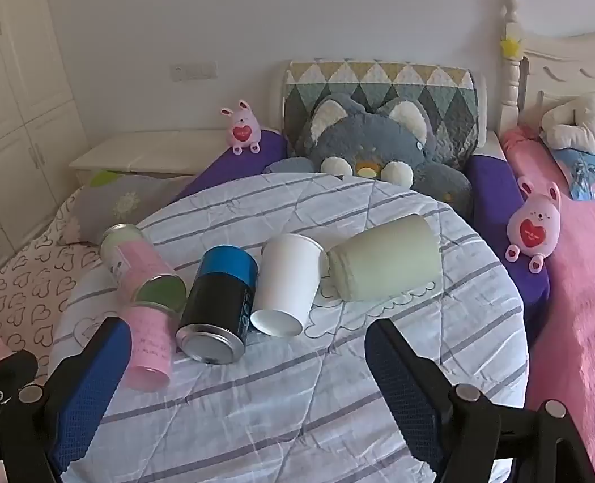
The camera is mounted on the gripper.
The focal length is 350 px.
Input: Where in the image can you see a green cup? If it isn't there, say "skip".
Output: 386,259
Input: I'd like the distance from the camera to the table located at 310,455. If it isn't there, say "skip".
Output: 240 mm
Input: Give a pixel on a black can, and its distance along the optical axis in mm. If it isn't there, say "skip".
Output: 219,302, 309 mm
